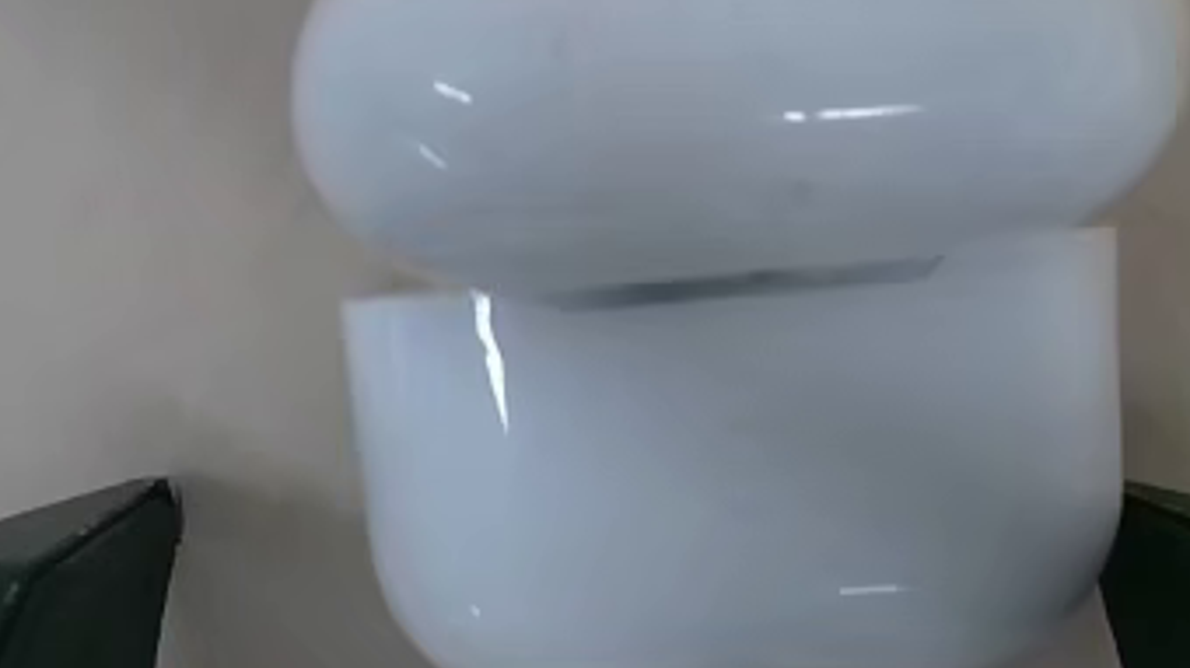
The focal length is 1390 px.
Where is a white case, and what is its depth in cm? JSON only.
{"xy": [733, 491], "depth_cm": 8.3}
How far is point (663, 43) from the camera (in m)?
0.07
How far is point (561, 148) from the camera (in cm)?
7.0
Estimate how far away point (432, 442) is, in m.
0.09
